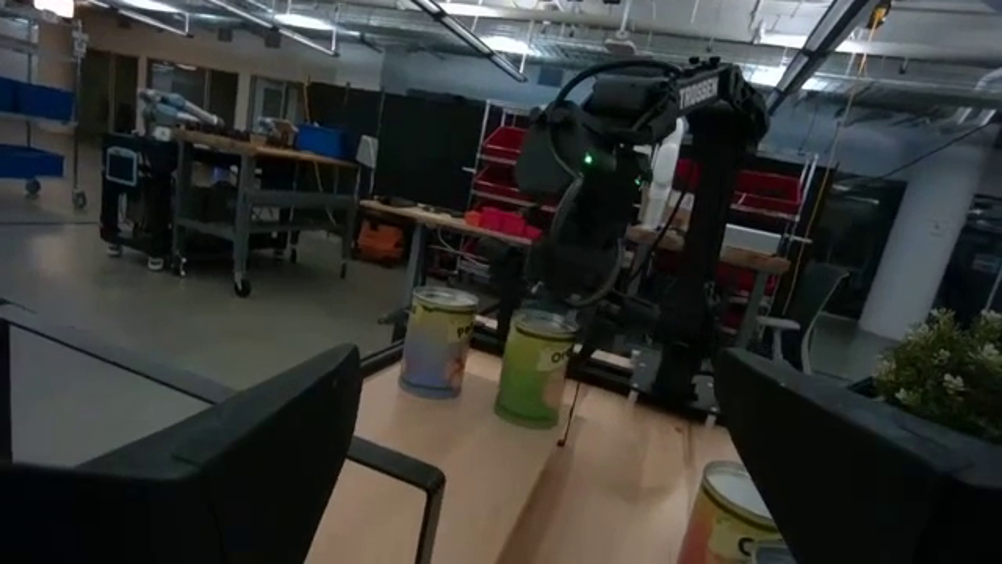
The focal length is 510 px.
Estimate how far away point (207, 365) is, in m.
2.411
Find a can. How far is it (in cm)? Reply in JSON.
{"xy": [443, 306], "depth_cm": 48.8}
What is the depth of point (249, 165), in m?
3.514
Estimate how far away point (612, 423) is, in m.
0.637
